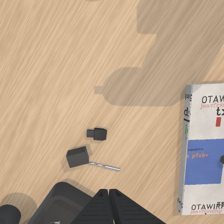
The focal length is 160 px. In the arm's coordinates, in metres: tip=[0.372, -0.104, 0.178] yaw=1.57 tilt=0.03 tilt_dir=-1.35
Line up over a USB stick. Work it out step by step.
USB stick: at (97, 133)
Where the gripper would land: (97, 124)
Gap right in the picture ≈ 0.000 m
Gap up in the picture ≈ -0.013 m
Picture right, in the arm's axes = (cos(yaw), sin(yaw)) = (cos(1.57), sin(1.57)) = (0.001, 1.000)
Picture up, in the arm's axes = (-sin(yaw), cos(yaw)) = (-1.000, 0.001)
Move = gap right · picture right + gap up · picture up = 0.000 · (0.001, 1.000) + (-0.013) · (-1.000, 0.001) = (0.013, 0.000) m
Goal = tip + move = (0.372, -0.104) + (0.013, 0.000) = (0.385, -0.104) m
Length of the move = √(0.013² + 0.000²) = 0.013 m
Lined up before the move (within 0.02 m)? 0.013 < 0.02, so yes
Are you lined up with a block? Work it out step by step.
Block: at (77, 157)
Where the gripper would land: (97, 124)
Gap right in the picture ≈ -0.030 m
Gap up in the picture ≈ -0.047 m
Picture right, in the arm's axes = (cos(yaw), sin(yaw)) = (cos(1.57), sin(1.57)) = (0.001, 1.000)
Picture up, in the arm's axes = (-sin(yaw), cos(yaw)) = (-1.000, 0.001)
Move = gap right · picture right + gap up · picture up = -0.030 · (0.001, 1.000) + (-0.047) · (-1.000, 0.001) = (0.047, -0.030) m
Goal = tip + move = (0.372, -0.104) + (0.047, -0.030) = (0.419, -0.134) m
Length of the move = √(0.047² + (-0.030)²) = 0.056 m
Lined up (within 0.02 m)? 0.056 ≥ 0.02, so no
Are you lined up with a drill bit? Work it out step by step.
Drill bit: at (105, 166)
Where the gripper would land: (97, 124)
Gap right in the picture ≈ 0.016 m
Gap up in the picture ≈ -0.073 m
Picture right, in the arm's axes = (cos(yaw), sin(yaw)) = (cos(1.57), sin(1.57)) = (0.001, 1.000)
Picture up, in the arm's axes = (-sin(yaw), cos(yaw)) = (-1.000, 0.001)
Move = gap right · picture right + gap up · picture up = 0.016 · (0.001, 1.000) + (-0.073) · (-1.000, 0.001) = (0.073, 0.016) m
Goal = tip + move = (0.372, -0.104) + (0.073, 0.016) = (0.445, -0.088) m
Length of the move = √(0.073² + 0.016²) = 0.075 m
Lined up (within 0.02 m)? 0.075 ≥ 0.02, so no
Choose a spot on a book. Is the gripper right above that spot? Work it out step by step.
Book: at (212, 138)
Where the gripper would land: (97, 124)
Gap right in the picture ≈ 0.182 m
Gap up in the picture ≈ -0.017 m
Picture right, in the arm's axes = (cos(yaw), sin(yaw)) = (cos(1.57), sin(1.57)) = (0.001, 1.000)
Picture up, in the arm's axes = (-sin(yaw), cos(yaw)) = (-1.000, 0.001)
Move = gap right · picture right + gap up · picture up = 0.182 · (0.001, 1.000) + (-0.017) · (-1.000, 0.001) = (0.017, 0.182) m
Goal = tip + move = (0.372, -0.104) + (0.017, 0.182) = (0.389, 0.078) m
Length of the move = √(0.017² + 0.182²) = 0.183 m
Lined up (within 0.02 m)? 0.183 ≥ 0.02, so no
